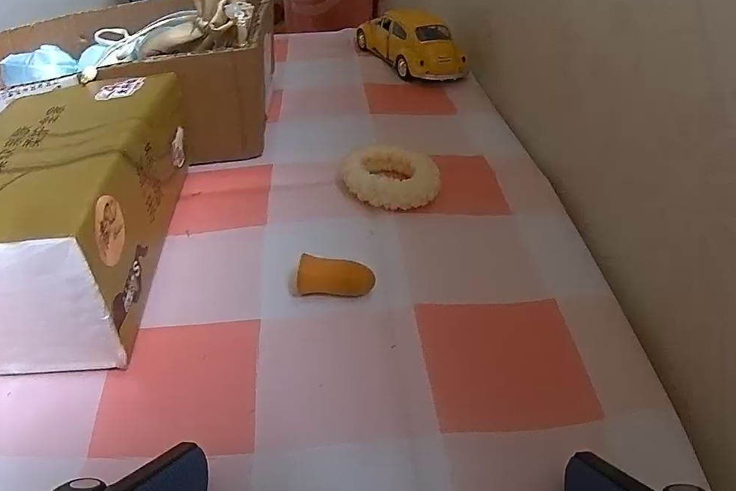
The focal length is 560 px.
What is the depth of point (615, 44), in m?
0.20
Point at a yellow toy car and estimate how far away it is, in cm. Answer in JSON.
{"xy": [413, 41], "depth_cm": 34.9}
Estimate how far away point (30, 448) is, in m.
0.15
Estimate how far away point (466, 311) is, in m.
0.20
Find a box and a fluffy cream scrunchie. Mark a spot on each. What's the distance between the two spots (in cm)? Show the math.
Box: pixel (24, 263), depth ≈ 13.9 cm
Fluffy cream scrunchie: pixel (363, 172), depth ≈ 24.1 cm
Difference in the image plane ≈ 10.8 cm
Depth difference = 24.1 − 13.9 = 10.2 cm
Straight-line distance = √(difference in the image plane² + depth difference²) = √(10.8² + 10.2²) = 14.9 cm
